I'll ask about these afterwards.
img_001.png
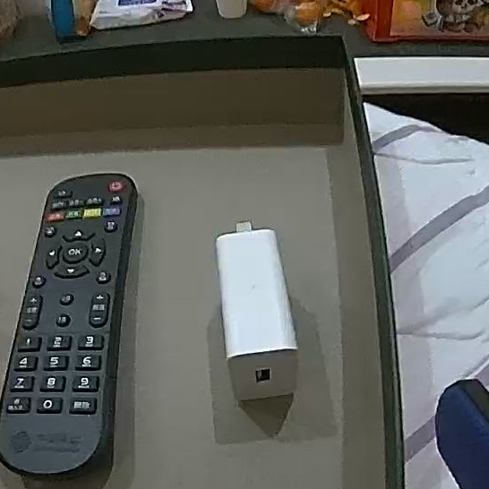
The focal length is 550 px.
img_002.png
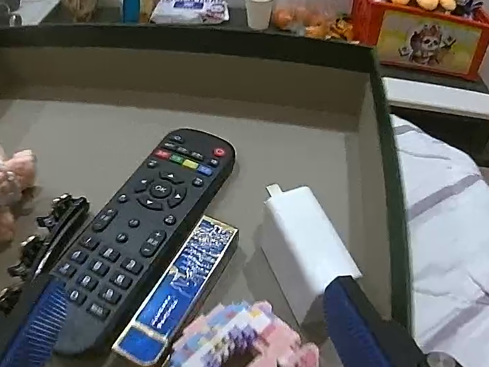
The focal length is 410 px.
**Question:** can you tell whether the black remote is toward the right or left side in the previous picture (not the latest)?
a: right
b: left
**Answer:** b

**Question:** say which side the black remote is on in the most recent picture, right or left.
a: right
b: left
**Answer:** b

